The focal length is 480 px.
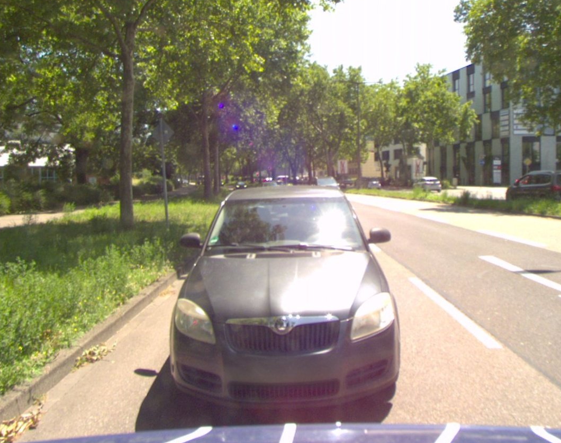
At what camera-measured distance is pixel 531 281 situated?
7.72 metres

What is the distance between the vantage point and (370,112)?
54967mm

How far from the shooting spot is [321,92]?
5229 centimetres

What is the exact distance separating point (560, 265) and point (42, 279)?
28.3 ft

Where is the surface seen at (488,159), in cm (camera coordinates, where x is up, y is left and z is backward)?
(804, -2679, -6058)

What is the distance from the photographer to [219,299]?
333cm

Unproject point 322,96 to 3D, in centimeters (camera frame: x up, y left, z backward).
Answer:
(1355, -457, -5070)

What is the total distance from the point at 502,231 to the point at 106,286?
11.3m

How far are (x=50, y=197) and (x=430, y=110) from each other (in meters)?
42.7

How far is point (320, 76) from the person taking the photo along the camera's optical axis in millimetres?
49485

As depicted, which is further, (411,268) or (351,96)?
(351,96)

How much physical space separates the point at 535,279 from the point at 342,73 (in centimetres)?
5107

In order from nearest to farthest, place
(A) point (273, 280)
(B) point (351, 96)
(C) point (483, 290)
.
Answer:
(A) point (273, 280) → (C) point (483, 290) → (B) point (351, 96)

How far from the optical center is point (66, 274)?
7.82 meters

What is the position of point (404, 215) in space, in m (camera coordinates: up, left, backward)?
(0.31, -5.29, -20.41)

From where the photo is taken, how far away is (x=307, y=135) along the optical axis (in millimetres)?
64198

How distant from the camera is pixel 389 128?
2524 inches

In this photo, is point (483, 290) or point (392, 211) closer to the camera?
point (483, 290)

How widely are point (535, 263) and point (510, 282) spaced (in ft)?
5.93

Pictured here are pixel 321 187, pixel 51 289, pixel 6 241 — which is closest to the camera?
pixel 51 289

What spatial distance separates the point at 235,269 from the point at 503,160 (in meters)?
67.0

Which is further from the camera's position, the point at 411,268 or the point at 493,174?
the point at 493,174

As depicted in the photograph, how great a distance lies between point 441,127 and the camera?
58.6m
